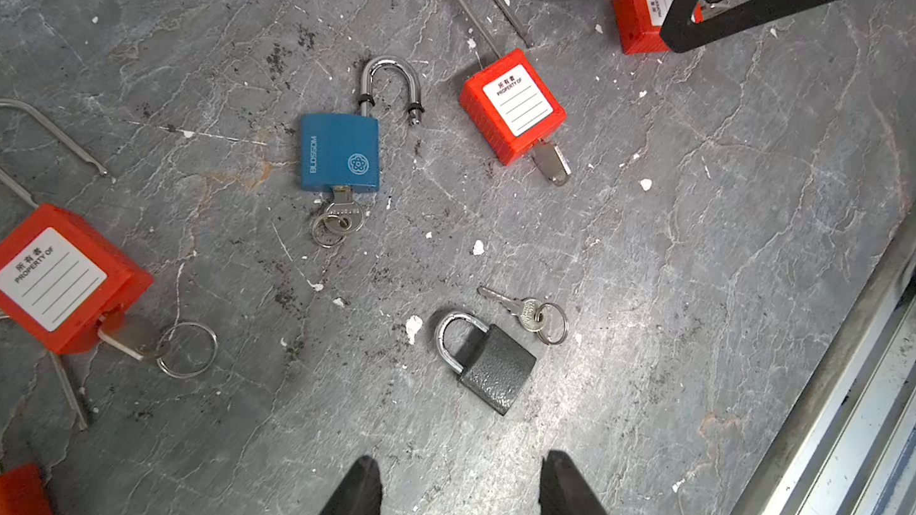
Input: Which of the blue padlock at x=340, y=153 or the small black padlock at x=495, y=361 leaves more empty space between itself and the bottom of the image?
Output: The blue padlock.
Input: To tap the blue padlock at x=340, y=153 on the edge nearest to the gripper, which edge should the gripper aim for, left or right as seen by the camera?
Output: Right.
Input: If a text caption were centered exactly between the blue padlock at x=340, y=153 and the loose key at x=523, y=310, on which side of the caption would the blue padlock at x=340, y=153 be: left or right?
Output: Left.
